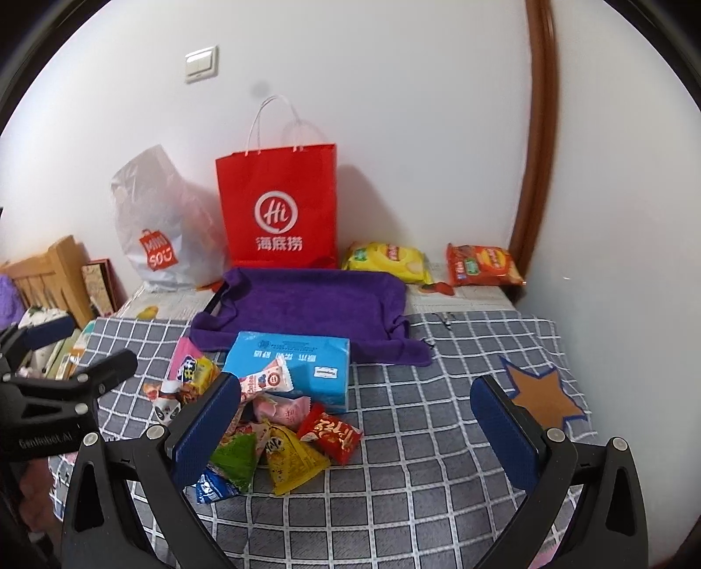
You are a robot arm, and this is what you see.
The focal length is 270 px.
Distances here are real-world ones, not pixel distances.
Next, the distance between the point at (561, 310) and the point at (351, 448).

Roughly 534 mm.

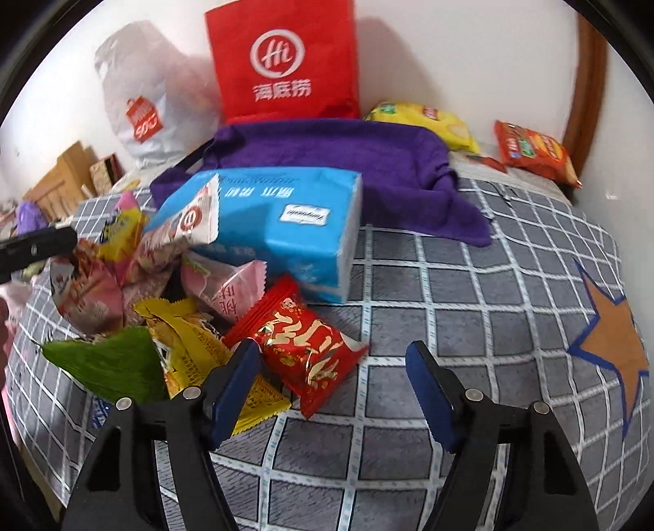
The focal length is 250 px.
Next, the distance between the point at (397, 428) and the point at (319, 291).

Roughly 94 mm.

